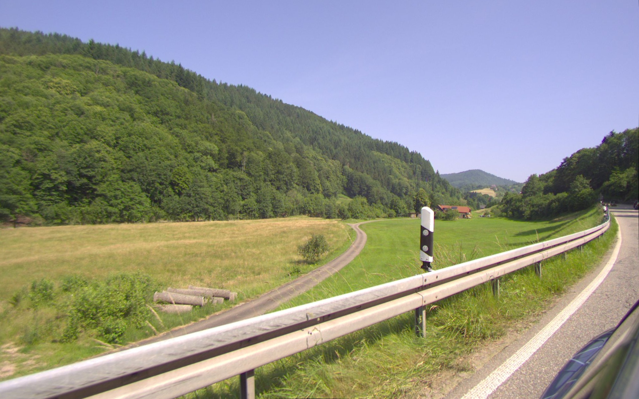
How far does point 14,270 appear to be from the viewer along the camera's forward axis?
37.0 metres

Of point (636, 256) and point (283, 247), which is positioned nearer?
point (636, 256)

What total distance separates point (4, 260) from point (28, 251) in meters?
9.73

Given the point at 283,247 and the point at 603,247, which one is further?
the point at 283,247

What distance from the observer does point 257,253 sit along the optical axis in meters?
56.7

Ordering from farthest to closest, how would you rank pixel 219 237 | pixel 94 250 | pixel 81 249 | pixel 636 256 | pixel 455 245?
pixel 219 237, pixel 455 245, pixel 81 249, pixel 94 250, pixel 636 256

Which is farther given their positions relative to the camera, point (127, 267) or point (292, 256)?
point (292, 256)

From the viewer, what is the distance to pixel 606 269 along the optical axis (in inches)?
289

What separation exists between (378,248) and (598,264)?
59.7m

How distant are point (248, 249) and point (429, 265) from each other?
101 feet

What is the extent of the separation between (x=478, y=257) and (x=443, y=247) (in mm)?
22099

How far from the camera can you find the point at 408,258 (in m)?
50.9

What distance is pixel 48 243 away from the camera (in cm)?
6088

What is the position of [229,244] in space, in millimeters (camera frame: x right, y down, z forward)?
(-15705, 8628, 60450)

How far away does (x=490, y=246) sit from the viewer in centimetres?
5989

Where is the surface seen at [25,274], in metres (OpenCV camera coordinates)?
(-31.06, 8.15, 35.44)

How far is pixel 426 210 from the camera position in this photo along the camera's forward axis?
3513 millimetres

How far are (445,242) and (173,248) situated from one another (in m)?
57.1

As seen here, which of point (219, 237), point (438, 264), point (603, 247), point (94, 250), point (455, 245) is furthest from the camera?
point (219, 237)

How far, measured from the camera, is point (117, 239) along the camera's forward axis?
69190 millimetres

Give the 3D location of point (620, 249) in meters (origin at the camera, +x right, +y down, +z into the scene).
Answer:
(9.68, 1.65, 10.47)

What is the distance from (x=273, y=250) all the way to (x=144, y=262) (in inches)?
884

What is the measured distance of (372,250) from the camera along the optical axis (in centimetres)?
6385
